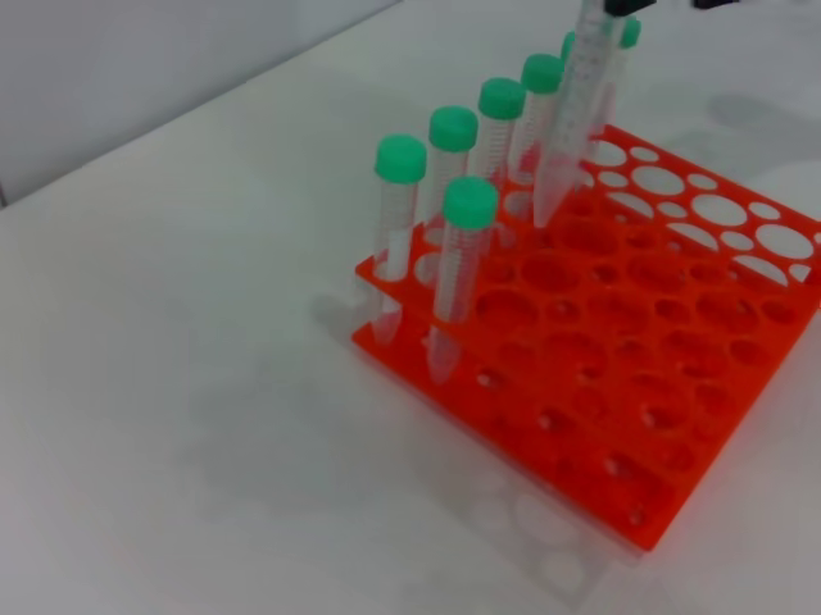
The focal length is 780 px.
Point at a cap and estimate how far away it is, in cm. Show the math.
Location: (400, 153)
Opposite edges: (399, 183), (403, 135)
Span in the image = sqrt((403 - 399)^2 + (183 - 135)^2) = 48 px
Physical span: about 1.9 cm
Distance = focal length * physical span / span in the image = 780 * 1.9 / 48 = 30.9 cm
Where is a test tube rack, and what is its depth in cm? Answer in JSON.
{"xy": [631, 327], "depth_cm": 36.7}
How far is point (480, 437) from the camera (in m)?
0.356
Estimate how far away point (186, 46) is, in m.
0.506
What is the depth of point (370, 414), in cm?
35.9
